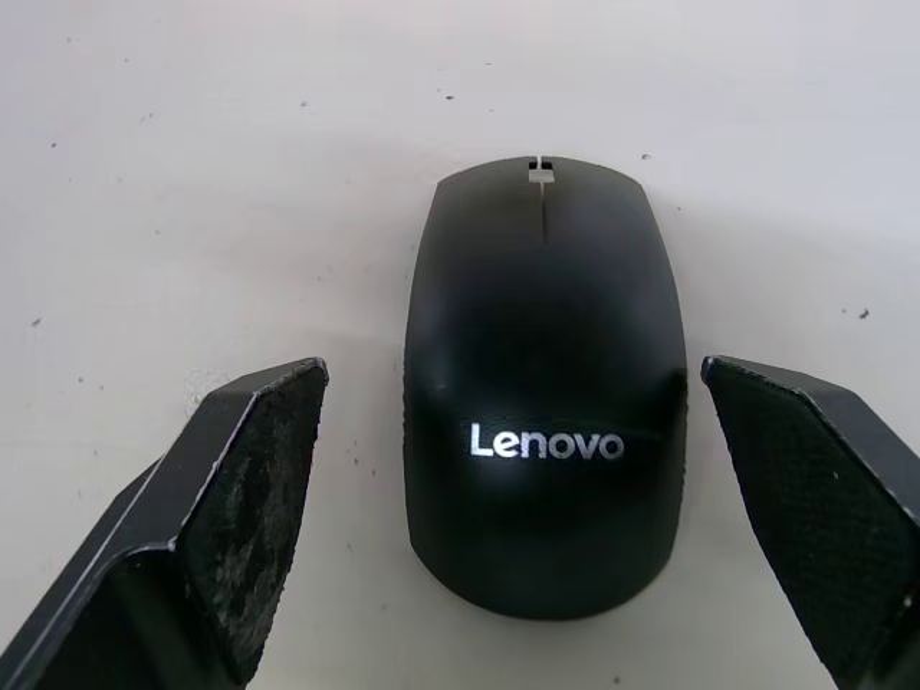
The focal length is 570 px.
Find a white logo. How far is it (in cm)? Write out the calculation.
Location: (509, 444)
Edges: (470, 439), (623, 451)
Size in the image = sqrt((623 - 470)^2 + (451 - 439)^2) = 153 px
Real size ≈ 2.6 cm
Depth = focal length * real size / size in the image = 570 * 2.6 / 153 = 9.7 cm
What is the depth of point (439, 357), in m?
0.106
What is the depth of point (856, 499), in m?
0.063
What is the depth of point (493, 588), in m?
0.100
